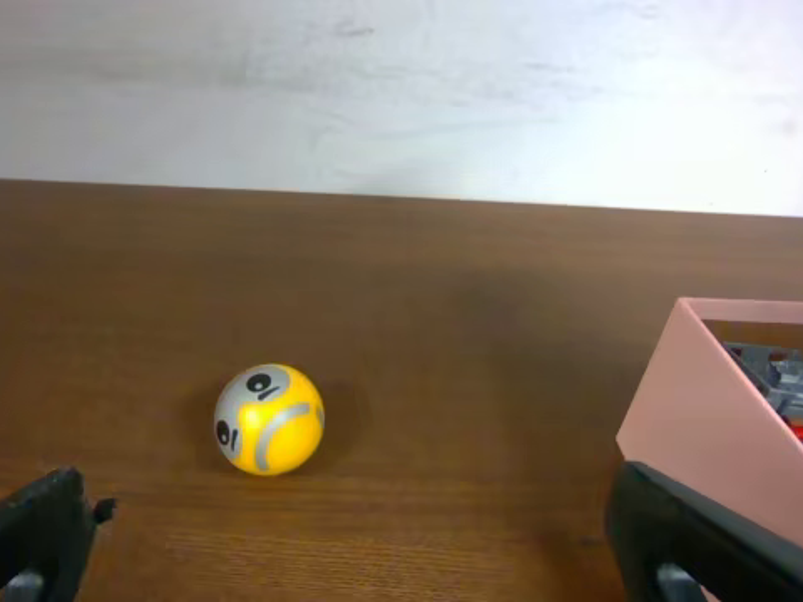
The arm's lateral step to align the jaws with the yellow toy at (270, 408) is 0.043 meters to the left.
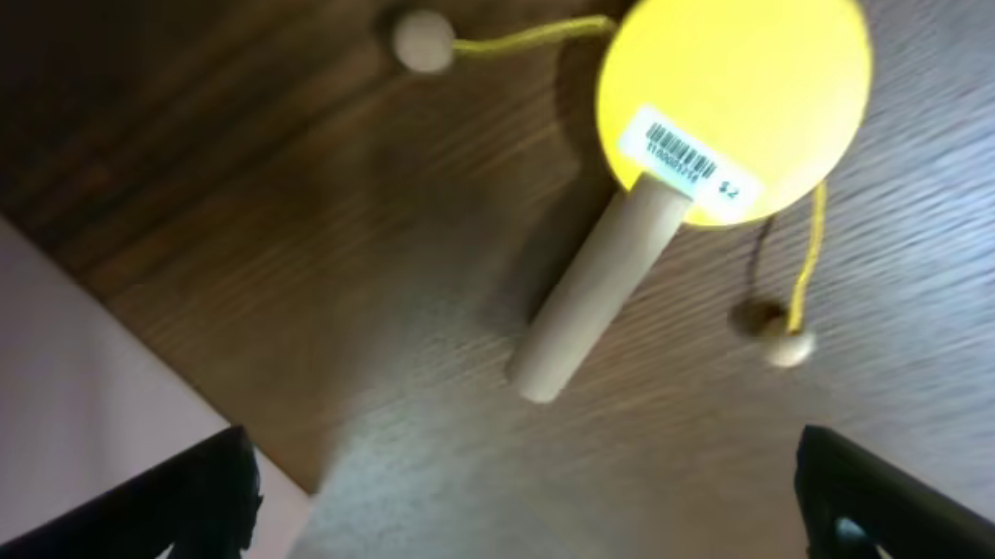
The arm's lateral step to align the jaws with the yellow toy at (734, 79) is 0.042 meters to the right.
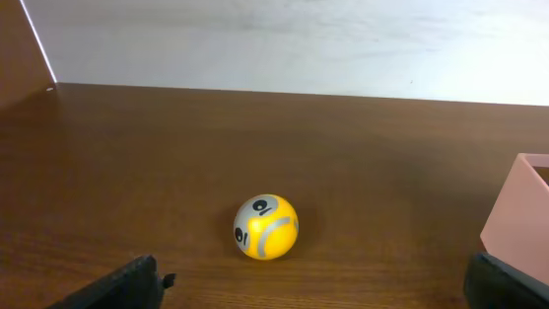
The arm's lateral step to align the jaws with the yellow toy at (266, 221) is 0.043 meters to the left.
